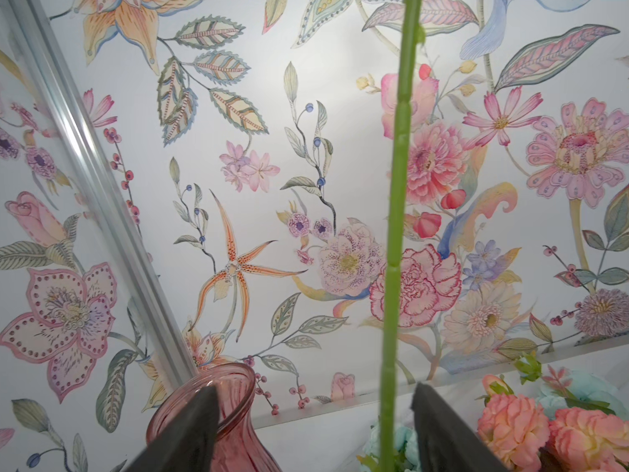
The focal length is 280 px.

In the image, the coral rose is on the right.
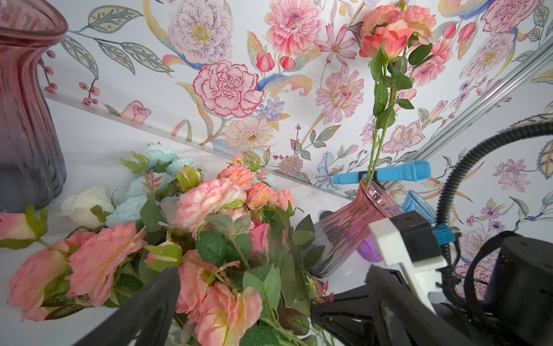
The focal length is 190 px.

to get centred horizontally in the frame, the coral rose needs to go right.
